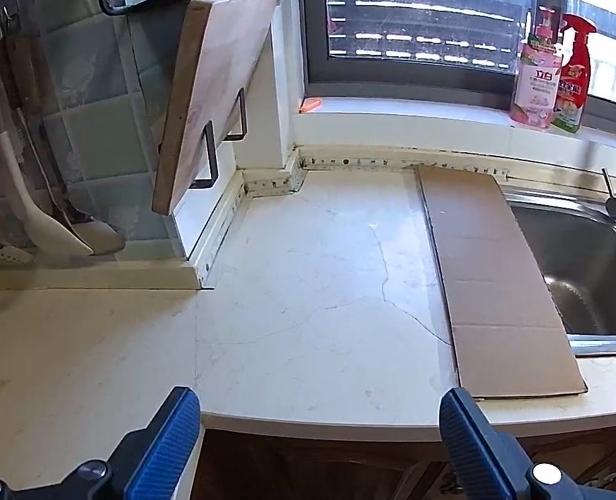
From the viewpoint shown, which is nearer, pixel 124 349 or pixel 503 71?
pixel 124 349

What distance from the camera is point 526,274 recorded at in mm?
507

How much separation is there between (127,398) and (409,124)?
0.67 m

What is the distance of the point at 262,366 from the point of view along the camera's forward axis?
0.43 meters

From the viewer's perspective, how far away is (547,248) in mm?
729

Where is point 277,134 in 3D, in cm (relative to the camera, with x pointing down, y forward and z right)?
(-20.1, 65.6, -5.3)

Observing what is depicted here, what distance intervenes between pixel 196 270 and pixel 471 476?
466 millimetres

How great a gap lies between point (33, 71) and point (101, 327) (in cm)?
35.4

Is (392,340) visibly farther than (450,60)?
No

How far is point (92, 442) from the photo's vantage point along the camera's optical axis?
35.2 cm

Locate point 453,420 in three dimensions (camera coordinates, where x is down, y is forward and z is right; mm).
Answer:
(46, 94, 40)

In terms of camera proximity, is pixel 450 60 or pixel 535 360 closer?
pixel 535 360

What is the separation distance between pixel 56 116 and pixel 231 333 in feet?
1.16

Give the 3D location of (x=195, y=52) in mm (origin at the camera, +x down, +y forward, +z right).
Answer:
(-170, 294, -95)

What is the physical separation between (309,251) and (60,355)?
39.3 cm

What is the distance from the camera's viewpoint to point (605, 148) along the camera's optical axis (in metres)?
0.69

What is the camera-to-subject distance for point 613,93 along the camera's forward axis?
2.430ft

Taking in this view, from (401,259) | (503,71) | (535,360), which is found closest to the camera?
(535,360)

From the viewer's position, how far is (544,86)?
0.66m

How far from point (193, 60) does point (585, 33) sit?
0.81 meters

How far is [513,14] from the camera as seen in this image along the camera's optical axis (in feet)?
2.27

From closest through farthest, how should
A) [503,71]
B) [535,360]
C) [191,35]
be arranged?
1. [191,35]
2. [535,360]
3. [503,71]

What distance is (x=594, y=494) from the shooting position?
0.189 feet
